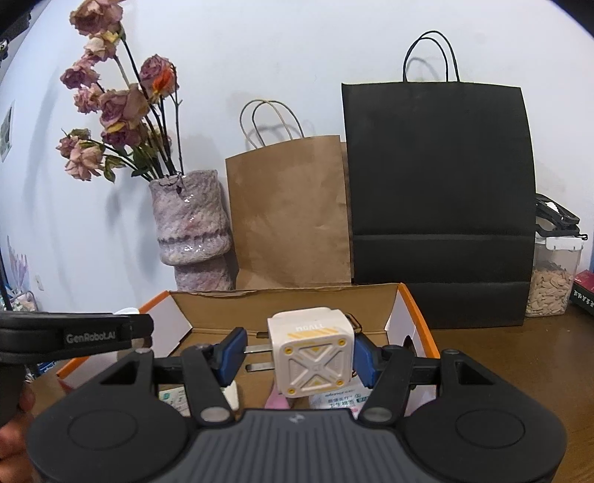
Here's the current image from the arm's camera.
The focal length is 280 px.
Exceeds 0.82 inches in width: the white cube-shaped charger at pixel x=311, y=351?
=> Yes
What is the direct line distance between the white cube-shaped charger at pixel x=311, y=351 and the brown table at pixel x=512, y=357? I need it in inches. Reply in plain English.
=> approx 11 inches
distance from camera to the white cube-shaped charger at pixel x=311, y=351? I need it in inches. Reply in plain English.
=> Maybe 5 inches.
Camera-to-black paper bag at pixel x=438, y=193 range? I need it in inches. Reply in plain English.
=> About 12 inches from the camera.
